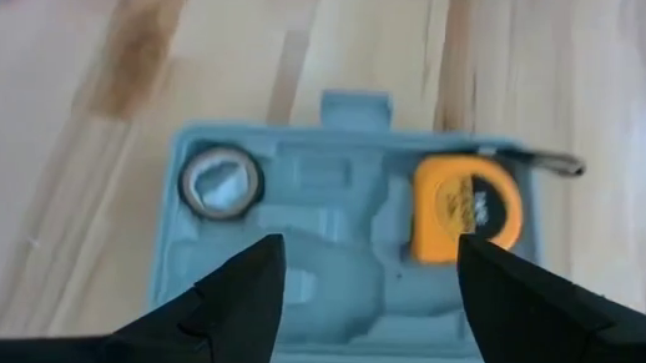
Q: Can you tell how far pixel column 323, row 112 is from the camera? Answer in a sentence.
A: Its depth is about 10.0 inches.
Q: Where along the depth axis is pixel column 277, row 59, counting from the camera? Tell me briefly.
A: Depth: 11.0 inches.
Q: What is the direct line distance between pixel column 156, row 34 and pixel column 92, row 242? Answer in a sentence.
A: It comes to 5.7 inches.
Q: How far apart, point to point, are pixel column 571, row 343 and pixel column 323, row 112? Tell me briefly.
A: roughly 8.2 inches
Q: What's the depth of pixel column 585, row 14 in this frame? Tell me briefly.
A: Estimated at 11.6 inches.
